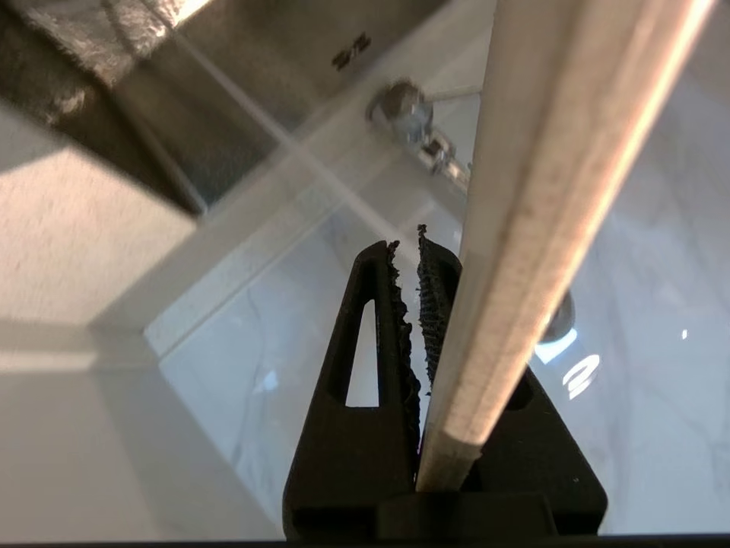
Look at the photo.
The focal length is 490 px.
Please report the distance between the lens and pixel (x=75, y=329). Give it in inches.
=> 19.2 inches.
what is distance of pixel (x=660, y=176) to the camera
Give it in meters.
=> 0.561 meters.
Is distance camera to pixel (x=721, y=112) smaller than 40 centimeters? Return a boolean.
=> False
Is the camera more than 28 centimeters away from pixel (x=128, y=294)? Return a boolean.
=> True
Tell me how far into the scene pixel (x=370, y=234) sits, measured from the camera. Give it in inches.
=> 23.6 inches.
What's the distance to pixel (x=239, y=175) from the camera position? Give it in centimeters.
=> 54.6 centimeters.
